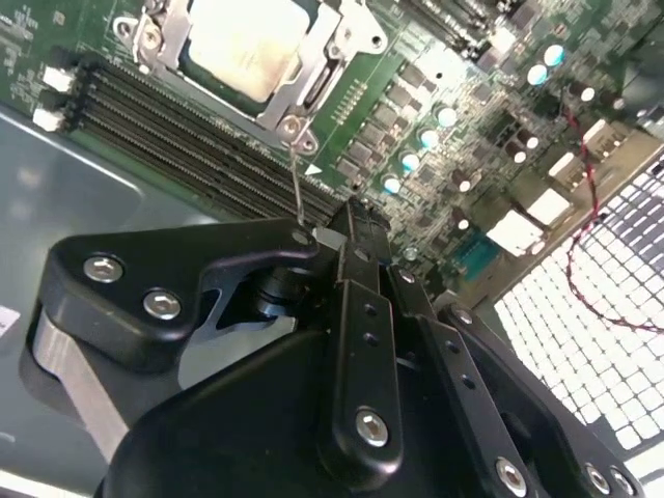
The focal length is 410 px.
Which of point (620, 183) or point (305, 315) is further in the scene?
point (620, 183)

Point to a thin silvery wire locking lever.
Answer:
(295, 171)

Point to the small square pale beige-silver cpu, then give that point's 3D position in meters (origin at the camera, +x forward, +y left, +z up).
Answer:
(244,47), at (0.172, 0.036, 0.084)

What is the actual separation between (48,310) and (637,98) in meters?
0.227

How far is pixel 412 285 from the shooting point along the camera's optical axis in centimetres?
12.0

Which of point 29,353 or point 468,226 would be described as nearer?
point 29,353

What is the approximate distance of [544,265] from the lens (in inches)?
7.52

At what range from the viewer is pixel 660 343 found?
0.434 feet

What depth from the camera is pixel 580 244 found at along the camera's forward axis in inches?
7.03

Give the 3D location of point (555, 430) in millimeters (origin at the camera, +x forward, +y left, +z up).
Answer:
(86, -48, -39)

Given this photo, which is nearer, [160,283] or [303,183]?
[160,283]

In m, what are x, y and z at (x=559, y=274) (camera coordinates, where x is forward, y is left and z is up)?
(0.181, -0.102, -0.012)

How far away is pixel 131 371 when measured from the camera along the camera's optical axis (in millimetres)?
67

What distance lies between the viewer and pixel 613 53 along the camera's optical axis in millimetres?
179

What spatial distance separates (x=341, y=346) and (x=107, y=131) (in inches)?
7.08

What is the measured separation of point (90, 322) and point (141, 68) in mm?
152

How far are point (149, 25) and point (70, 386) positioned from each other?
0.518 feet

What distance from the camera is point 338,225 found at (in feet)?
0.490

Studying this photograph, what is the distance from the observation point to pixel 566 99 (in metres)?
0.188

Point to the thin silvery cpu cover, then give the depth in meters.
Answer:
(209, 93), 0.187 meters

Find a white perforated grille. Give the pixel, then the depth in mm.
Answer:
(591, 301), 161 mm
